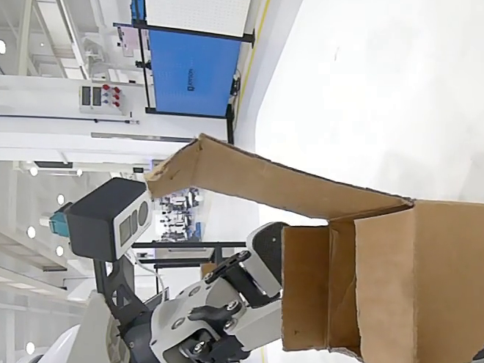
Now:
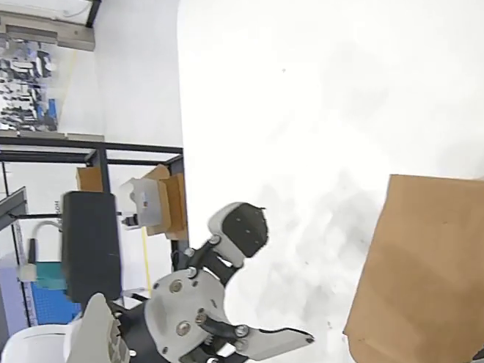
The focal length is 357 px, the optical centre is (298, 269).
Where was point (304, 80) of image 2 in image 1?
[316, 150]
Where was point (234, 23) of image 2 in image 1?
[281, 126]
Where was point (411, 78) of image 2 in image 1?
[367, 123]
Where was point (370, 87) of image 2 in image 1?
[348, 140]
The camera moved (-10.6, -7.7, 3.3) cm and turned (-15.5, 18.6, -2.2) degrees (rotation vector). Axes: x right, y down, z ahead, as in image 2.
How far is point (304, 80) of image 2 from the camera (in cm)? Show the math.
Same point in image 1: (316, 150)
Lens distortion: small
With the camera's turn undone = (316, 150) rotated by (15.5, -18.6, 2.2) degrees = (198, 19)
Shift in x = 198 − 304 = -106 px
Pixels from centre = 198 − 298 = -100 px
Depth = (focal length × move right − pixels from centre × move ahead) ÷ shift = (357 × (-10.6) − (-100) × 3.3) ÷ (-106) = (-3784.2 − (-330)) ÷ (-106) = -3454.2 ÷ (-106) = 32.6 cm
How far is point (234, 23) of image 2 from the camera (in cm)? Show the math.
Same point in image 1: (281, 126)
Lens distortion: too large to triangulate
Depth by eye ≈ 40.9 cm
